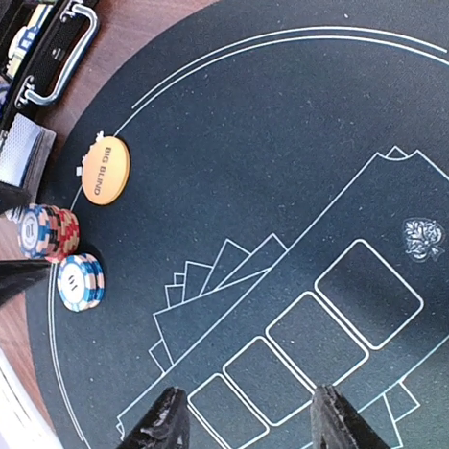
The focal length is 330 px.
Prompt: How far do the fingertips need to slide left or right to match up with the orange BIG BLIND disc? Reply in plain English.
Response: About 98 mm to the left.

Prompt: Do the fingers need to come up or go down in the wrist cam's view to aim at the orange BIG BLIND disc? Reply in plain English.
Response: Up, in the image.

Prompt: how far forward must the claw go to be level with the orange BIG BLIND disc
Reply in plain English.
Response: Something like 148 mm.

